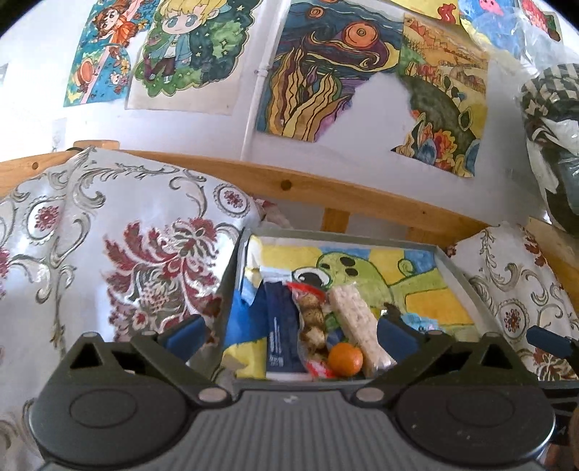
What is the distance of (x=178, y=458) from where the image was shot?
35 millimetres

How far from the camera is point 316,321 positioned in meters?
0.28

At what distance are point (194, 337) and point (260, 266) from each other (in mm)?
247

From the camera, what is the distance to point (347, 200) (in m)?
0.49

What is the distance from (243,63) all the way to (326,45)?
0.18 m

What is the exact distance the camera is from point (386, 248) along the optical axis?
1.462 ft

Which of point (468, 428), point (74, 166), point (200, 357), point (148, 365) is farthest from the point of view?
point (74, 166)

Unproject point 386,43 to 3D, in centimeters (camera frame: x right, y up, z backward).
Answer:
(20.6, 45.4, -42.7)

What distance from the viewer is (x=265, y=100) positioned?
473 millimetres

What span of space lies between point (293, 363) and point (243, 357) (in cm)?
4.9

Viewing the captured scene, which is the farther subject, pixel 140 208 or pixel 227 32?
pixel 227 32

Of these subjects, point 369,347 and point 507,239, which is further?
point 507,239

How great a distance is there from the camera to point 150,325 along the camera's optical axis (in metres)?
0.23

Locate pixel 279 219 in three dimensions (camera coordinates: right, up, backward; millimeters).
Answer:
(-24, 60, -500)

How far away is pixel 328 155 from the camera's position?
522mm

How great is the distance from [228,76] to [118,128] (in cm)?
28.1

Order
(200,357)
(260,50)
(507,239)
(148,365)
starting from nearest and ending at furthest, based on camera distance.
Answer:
(148,365) < (200,357) < (507,239) < (260,50)

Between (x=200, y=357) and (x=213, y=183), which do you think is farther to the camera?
(x=213, y=183)

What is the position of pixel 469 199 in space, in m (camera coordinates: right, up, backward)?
(0.443, 0.130, -0.555)

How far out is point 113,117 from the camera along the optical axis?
462 mm

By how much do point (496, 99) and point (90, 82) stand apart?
40.55 inches

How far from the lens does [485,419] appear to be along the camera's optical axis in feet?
0.12

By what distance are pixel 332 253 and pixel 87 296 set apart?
1.128 feet
